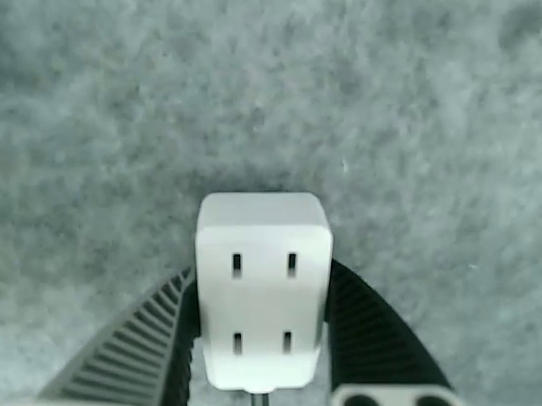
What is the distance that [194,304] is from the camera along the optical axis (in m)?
0.115

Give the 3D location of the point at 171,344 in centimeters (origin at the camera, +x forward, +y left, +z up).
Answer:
(9.3, 2.1, -3.0)

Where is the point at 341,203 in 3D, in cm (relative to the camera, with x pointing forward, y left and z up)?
(13.7, -2.2, 0.0)

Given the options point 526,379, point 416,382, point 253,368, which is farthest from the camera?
point 526,379

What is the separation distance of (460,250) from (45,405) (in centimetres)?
13.2

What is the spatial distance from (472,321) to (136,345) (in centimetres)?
13.8

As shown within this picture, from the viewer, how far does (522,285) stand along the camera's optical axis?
0.551 ft

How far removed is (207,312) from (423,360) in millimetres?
52

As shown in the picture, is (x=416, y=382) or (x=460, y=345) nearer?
(x=416, y=382)

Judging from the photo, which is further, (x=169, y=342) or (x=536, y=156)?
(x=536, y=156)

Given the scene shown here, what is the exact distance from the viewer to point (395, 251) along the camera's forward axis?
5.89 inches

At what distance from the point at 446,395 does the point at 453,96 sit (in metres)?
0.081

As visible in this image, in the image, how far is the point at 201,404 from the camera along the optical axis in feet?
0.560

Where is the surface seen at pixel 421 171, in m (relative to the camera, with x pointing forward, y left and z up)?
(0.135, -0.046, 0.010)

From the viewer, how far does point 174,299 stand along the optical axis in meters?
0.106

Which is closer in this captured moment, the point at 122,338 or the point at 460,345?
the point at 122,338

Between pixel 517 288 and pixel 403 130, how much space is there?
8.7 cm

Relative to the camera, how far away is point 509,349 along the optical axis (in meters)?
0.175

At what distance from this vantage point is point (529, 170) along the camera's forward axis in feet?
0.462

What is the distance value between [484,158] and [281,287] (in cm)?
7.6

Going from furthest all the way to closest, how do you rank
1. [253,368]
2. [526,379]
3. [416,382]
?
[526,379], [253,368], [416,382]

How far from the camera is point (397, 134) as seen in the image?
127 millimetres

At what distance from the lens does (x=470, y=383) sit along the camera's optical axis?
0.594ft
